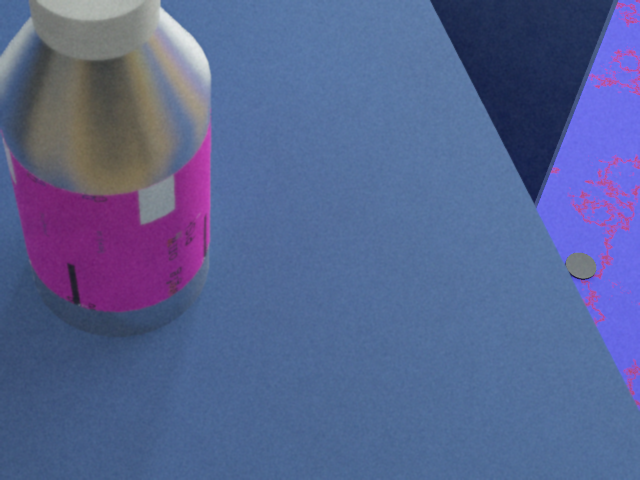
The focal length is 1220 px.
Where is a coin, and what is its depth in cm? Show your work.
Location: (581, 266)
Edge pixels: (566, 259), (594, 272)
Apparent size = sqrt((594 - 566)^2 + (272 - 259)^2) = 31 px
True size: about 2.3 cm
Distance = focal length * true size / apparent size = 1220 * 2.3 / 31 = 90.5 cm
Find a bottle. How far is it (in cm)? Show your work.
Location: (109, 161)
Edge pixels: (9, 168), (209, 168)
Apparent size = 209 - 9 = 200 px
True size: about 5.2 cm
Distance = focal length * true size / apparent size = 1220 * 5.2 / 200 = 31.7 cm
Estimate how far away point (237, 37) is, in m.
0.433
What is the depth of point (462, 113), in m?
0.422
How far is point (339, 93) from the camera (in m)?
0.422
